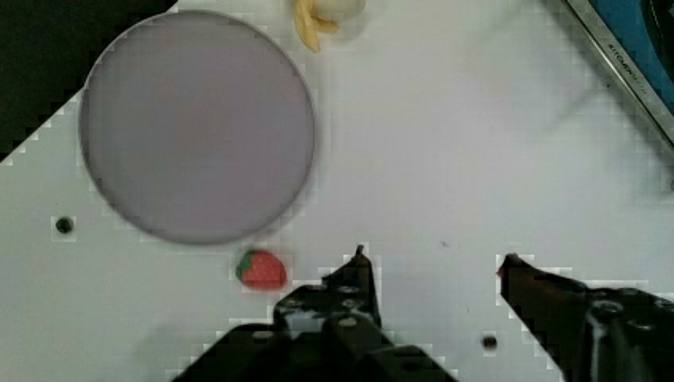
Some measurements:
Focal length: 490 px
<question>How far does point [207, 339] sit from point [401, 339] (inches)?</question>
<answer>8.4 in</answer>
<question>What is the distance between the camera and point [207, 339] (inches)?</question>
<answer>21.3 in</answer>
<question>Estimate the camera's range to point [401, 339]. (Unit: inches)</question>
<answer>21.1 in</answer>
